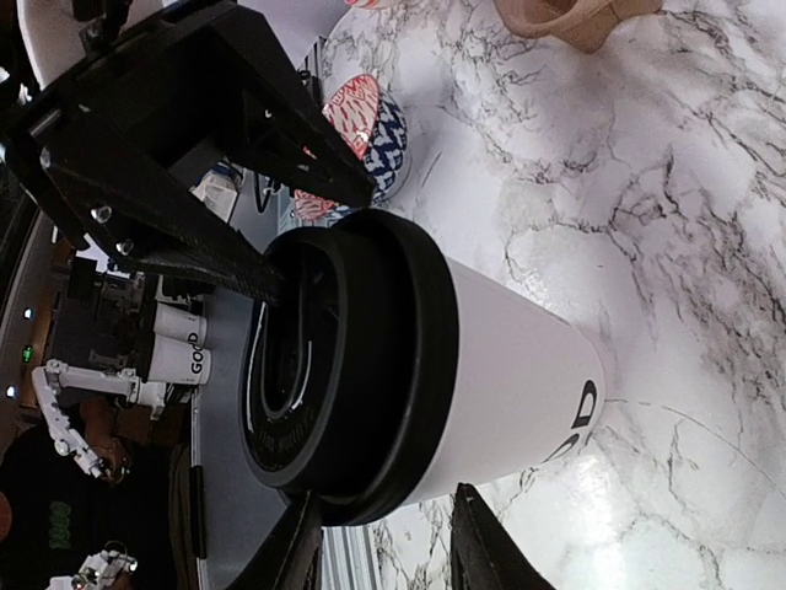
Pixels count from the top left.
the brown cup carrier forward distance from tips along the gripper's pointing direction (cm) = 12.9
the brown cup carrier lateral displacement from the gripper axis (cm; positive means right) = 8.7
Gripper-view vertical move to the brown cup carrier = up
